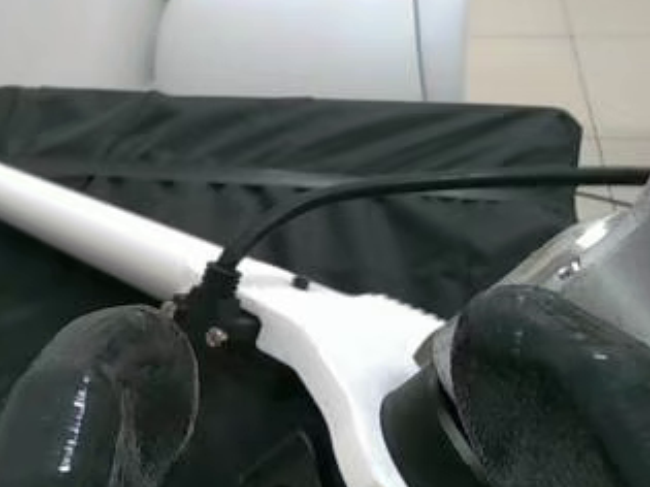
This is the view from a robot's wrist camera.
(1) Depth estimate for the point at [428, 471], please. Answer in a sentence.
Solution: The camera is separated from the point at [428, 471] by 20.9 centimetres.
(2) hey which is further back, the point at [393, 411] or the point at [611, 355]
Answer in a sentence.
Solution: Between the point at [393, 411] and the point at [611, 355], the object deeper in the scene is the point at [393, 411].
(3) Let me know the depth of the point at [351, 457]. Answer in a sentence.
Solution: The distance between the lens and the point at [351, 457] is 21.4 centimetres.
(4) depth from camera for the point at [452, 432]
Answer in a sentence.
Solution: From the lens, the point at [452, 432] is about 20.8 centimetres away.
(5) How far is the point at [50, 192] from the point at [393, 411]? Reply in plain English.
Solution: Straight-line distance, the point at [50, 192] to the point at [393, 411]: 29.5 centimetres.
